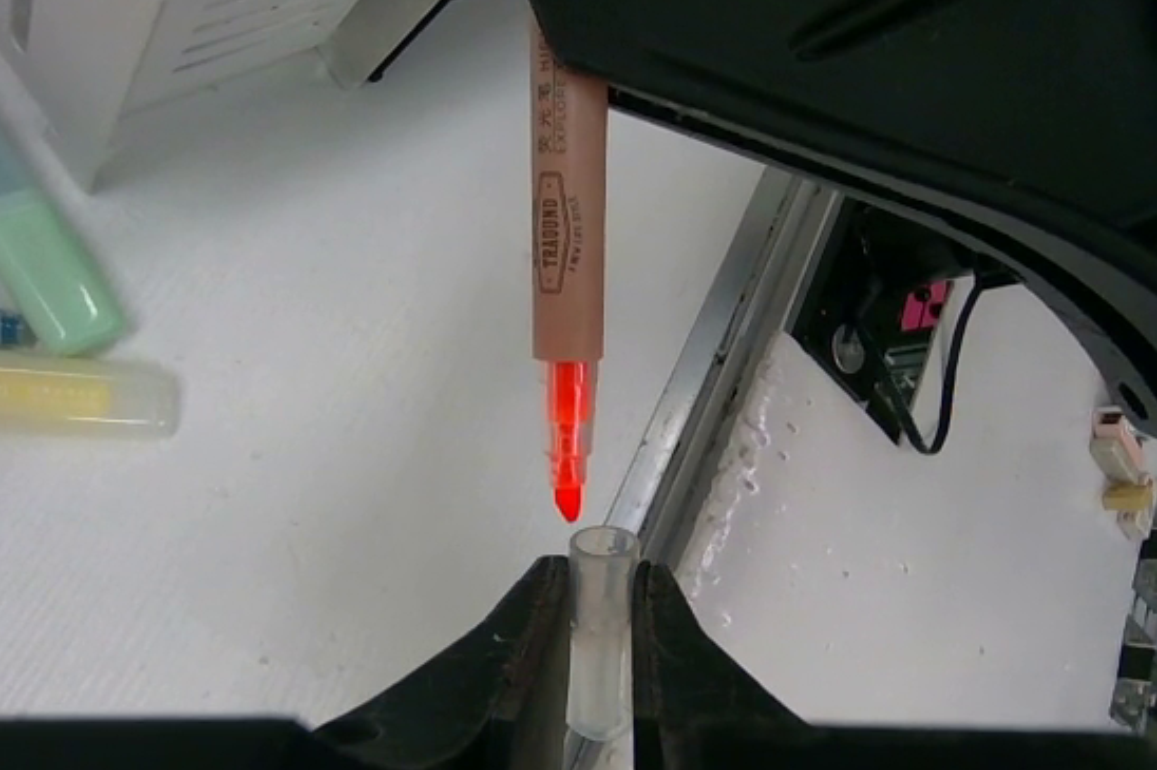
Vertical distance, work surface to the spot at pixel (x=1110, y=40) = 266 mm
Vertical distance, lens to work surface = 305 mm
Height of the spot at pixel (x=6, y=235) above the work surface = 17 mm
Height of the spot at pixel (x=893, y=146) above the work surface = 246 mm
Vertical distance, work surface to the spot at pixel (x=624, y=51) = 223 mm
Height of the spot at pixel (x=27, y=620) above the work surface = 0 mm
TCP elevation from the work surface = 184 mm
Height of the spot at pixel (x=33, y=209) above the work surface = 16 mm
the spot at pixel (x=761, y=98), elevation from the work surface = 235 mm
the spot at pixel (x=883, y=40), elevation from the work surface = 247 mm
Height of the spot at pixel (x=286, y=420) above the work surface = 0 mm
